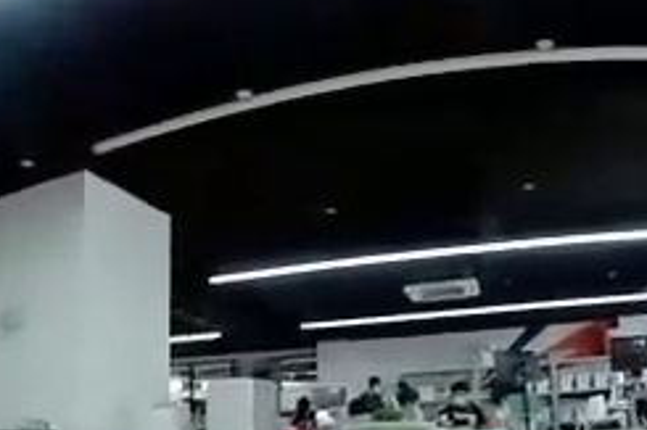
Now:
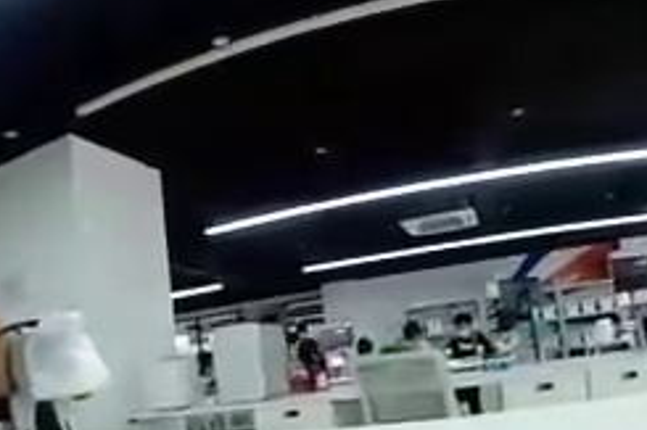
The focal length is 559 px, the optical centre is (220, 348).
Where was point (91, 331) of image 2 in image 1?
[86, 369]
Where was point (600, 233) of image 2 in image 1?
[600, 310]
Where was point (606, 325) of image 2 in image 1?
[598, 402]
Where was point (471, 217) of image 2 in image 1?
[473, 287]
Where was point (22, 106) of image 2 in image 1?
[40, 138]
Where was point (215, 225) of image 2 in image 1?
[219, 274]
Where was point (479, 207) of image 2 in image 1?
[482, 277]
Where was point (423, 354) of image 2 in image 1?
[416, 424]
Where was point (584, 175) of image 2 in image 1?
[588, 252]
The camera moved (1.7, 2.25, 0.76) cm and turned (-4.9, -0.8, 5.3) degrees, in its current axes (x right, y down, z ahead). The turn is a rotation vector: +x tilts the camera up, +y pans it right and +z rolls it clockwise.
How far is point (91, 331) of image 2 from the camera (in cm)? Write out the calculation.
In image 1: (86, 369)
Lens distortion: small
Without the rotation = (86, 369) rotated by (4.9, 0.8, -5.3) degrees = (95, 333)
Parallax in x = 95 − 91 = 4 px, too small to triangulate
Depth by eye ≈ 341.5 cm
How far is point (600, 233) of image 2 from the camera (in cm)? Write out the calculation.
In image 1: (600, 310)
Lens distortion: too large to triangulate
Depth by eye ≈ 509.9 cm
